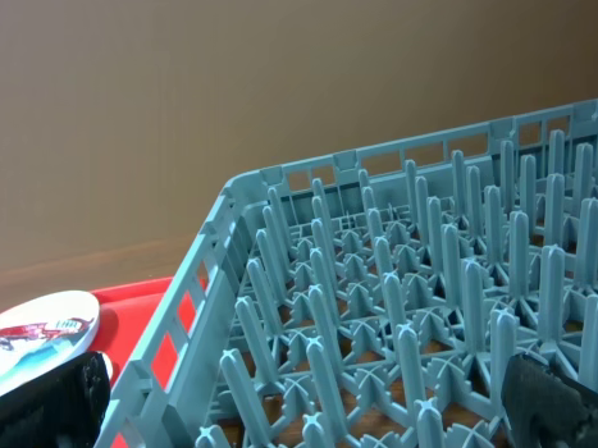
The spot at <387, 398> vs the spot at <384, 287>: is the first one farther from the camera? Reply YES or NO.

NO

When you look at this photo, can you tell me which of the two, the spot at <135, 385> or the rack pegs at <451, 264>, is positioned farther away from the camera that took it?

rack pegs at <451, 264>

